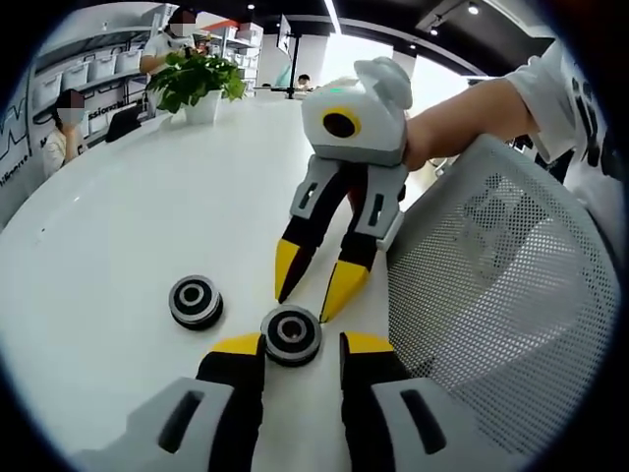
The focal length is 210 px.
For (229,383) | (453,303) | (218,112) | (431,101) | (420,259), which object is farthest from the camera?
(431,101)

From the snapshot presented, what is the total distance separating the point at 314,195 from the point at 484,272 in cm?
16.7

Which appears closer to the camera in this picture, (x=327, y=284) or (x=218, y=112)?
(x=327, y=284)

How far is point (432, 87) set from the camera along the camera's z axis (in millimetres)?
3153

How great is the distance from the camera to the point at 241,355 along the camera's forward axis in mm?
83

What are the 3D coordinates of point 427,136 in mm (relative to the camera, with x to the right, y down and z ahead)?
(129, -117, 187)

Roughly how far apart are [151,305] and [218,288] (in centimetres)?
6.6

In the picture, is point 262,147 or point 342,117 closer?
point 342,117

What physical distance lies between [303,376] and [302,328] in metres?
0.036

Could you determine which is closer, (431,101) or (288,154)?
(288,154)

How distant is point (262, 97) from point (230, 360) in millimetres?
1895

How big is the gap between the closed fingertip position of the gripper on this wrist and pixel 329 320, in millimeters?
31

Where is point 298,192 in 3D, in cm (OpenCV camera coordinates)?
(-1.2, -4.2, 17.7)

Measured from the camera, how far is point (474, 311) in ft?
0.421

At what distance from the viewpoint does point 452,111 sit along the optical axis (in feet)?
0.582

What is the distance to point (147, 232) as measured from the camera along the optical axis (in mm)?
192

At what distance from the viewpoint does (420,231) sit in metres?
0.222

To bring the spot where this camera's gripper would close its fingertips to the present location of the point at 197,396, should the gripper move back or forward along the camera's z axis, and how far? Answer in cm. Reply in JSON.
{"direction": "back", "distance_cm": 6.6}

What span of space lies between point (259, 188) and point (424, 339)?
0.277m

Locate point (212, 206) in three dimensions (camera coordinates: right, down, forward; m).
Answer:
(-0.128, -0.044, 0.244)

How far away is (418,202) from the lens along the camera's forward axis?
0.232 m

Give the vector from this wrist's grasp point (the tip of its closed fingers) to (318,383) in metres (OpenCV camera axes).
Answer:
(0.001, 0.040, 0.003)

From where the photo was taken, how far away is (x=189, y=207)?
236 millimetres

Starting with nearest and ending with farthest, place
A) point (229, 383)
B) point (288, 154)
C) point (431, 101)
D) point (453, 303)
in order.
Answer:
point (229, 383) → point (453, 303) → point (288, 154) → point (431, 101)

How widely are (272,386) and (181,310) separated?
3.28 inches

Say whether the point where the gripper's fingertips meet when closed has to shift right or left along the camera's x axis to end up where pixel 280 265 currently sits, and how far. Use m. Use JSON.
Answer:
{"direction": "left", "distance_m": 0.028}

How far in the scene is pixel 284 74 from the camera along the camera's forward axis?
1.464 metres
